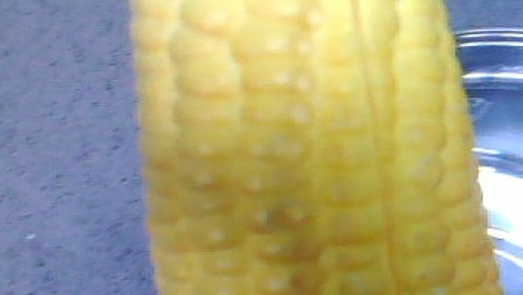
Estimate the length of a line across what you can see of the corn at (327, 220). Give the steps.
Physical span ≈ 4.4 cm
Edge pixels: (152, 244), (481, 200)
Span in pixels = √((481 - 152)² + (244 - 200)²) = 332 px
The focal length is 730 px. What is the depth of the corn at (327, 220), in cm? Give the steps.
Distance = focal length × physical span / span in pixels = 730 × 4.4 / 332 = 9.7 cm
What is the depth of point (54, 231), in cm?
37.6
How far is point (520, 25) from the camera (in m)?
0.447
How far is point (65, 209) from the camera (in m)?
0.380
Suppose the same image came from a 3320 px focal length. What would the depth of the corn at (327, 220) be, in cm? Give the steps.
Distance = focal length × physical span / span in pixels = 3320 × 4.4 / 332 = 44.0 cm
